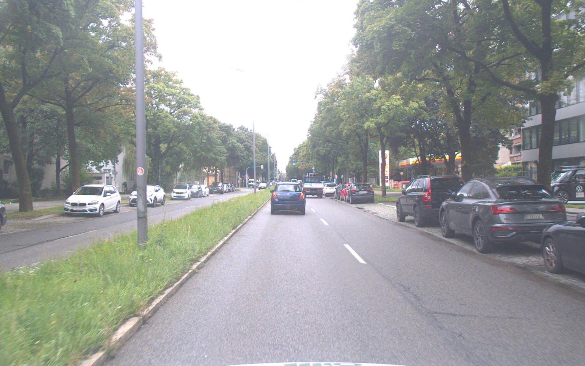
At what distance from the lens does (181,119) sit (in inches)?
1851

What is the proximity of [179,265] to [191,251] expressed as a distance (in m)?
1.08

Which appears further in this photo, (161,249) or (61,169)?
(61,169)

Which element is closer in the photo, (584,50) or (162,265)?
(162,265)

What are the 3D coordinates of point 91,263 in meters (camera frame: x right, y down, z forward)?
(-2.76, 1.06, 6.59)

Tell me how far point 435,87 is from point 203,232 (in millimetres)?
15052

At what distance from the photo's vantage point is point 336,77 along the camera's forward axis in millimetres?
49471

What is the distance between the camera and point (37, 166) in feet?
149

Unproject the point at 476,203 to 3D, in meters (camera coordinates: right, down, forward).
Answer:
(4.31, 0.54, 11.82)

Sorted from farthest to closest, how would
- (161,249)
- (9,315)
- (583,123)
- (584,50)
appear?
(583,123), (584,50), (161,249), (9,315)

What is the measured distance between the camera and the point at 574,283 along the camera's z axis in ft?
26.2

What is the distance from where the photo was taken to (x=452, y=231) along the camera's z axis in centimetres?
1414

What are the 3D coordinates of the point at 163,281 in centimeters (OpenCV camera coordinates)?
(-177, 128, 654)

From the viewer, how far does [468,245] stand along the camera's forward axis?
41.7ft

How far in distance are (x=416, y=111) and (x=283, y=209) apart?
18.8 m

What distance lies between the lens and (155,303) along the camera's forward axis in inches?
232

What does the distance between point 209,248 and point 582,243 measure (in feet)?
22.2

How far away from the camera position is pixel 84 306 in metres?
4.81

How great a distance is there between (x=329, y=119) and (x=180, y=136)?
585 inches

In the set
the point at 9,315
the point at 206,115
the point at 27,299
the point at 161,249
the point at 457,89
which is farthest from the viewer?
the point at 206,115

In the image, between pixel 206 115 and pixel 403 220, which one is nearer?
pixel 403 220

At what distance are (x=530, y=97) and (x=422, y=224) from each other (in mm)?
5252

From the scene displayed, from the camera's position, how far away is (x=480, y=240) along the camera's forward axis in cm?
1182
